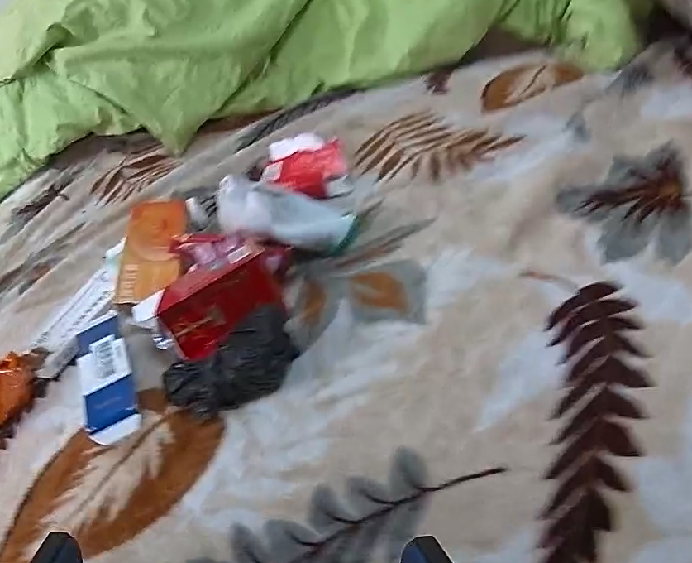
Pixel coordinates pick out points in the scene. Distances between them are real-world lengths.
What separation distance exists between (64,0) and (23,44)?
0.085m

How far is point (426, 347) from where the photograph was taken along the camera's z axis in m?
0.283

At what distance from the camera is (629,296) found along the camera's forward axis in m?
0.274

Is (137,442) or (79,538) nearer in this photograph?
(79,538)

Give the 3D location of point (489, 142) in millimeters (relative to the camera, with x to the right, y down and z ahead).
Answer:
(133, -130, 443)

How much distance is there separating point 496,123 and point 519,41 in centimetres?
27.6

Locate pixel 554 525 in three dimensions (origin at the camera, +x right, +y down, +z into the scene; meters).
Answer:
(0.095, 0.096, 0.188)

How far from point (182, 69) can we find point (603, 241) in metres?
0.498

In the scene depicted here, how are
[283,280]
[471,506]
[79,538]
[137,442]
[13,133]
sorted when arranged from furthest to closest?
1. [13,133]
2. [283,280]
3. [137,442]
4. [79,538]
5. [471,506]

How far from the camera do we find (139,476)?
253mm

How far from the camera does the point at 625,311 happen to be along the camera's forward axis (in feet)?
0.872

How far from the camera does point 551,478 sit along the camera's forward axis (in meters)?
0.204

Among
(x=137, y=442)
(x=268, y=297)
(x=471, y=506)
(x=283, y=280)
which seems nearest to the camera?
(x=471, y=506)

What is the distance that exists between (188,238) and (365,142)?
226 millimetres

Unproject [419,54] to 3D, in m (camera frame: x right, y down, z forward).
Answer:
(0.102, -0.287, 0.593)

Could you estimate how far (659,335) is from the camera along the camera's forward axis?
24.7cm

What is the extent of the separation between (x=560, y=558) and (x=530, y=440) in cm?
5.8

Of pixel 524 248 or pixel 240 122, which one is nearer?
pixel 524 248

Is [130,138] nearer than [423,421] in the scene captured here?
No

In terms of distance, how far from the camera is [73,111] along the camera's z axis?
570 mm

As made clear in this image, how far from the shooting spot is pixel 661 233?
1.011 feet

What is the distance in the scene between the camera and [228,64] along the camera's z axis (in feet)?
1.900

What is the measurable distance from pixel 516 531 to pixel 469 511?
0.078 feet
